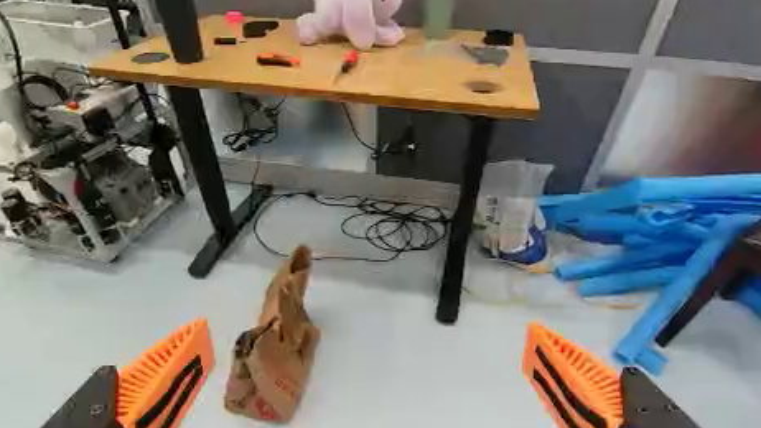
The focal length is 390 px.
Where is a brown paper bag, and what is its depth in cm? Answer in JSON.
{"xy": [277, 349], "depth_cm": 92.9}
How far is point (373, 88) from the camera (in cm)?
85.5
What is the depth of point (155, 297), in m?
1.319
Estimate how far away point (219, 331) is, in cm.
121.9
